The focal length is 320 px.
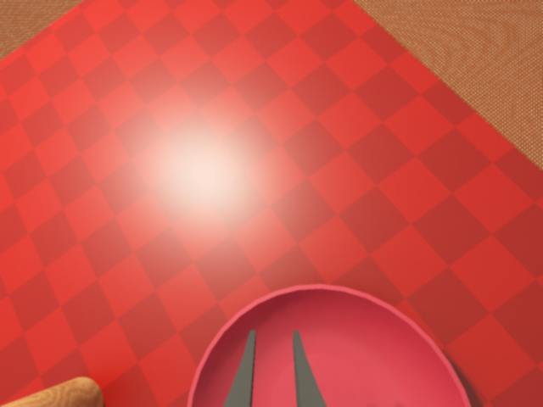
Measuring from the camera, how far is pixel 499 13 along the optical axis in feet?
4.15

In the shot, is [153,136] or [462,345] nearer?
[462,345]

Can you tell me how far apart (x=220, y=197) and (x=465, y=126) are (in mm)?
225

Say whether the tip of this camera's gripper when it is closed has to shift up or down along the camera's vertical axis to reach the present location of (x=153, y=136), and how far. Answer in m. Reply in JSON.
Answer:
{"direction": "up", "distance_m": 0.130}

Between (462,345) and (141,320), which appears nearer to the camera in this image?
(462,345)

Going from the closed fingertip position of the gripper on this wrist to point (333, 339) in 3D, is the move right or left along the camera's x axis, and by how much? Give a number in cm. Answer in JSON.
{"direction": "right", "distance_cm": 4.7}

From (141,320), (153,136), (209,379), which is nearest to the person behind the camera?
(209,379)

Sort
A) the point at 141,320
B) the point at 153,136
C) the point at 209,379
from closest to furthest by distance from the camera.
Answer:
the point at 209,379, the point at 141,320, the point at 153,136

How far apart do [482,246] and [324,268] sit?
124mm

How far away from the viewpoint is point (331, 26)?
32.2 centimetres

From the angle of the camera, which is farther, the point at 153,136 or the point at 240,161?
the point at 153,136

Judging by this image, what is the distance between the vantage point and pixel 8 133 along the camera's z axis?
0.36m

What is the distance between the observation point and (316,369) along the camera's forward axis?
245 millimetres

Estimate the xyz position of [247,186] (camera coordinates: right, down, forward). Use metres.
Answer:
(-0.022, -0.015, 0.296)

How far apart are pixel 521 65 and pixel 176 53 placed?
139.3 cm

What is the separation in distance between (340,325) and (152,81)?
305mm

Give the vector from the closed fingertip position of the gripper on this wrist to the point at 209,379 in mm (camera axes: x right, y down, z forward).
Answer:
(-45, 65, 81)

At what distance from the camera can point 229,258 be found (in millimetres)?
282

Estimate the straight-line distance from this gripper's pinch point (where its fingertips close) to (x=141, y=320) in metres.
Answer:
0.18

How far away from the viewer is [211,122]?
319mm

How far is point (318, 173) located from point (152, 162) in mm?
165

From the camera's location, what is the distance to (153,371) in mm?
269

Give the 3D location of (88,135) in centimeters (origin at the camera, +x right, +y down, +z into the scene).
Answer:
(-19.5, -7.3, 34.0)

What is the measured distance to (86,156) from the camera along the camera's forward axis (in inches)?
13.16

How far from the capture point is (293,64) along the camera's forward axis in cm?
31.9

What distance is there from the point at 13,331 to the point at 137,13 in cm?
36.0

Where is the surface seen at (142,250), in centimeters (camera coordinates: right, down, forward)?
(-12.0, 4.4, 29.8)
